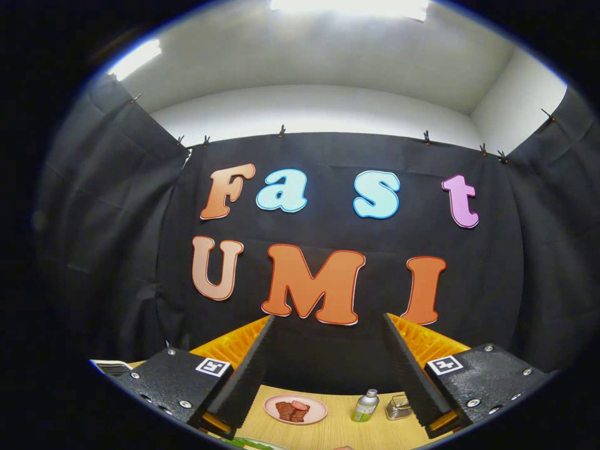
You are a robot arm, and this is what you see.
The z-distance from the camera to pixel (170, 210) is 1062 mm.
The z-distance from the camera to pixel (467, 281) is 591 mm.
The z-distance from the camera to pixel (362, 308) is 653 mm.
The z-distance from the camera to pixel (425, 155) is 814 mm.
The z-distance from the camera to pixel (412, 179) is 777 mm.
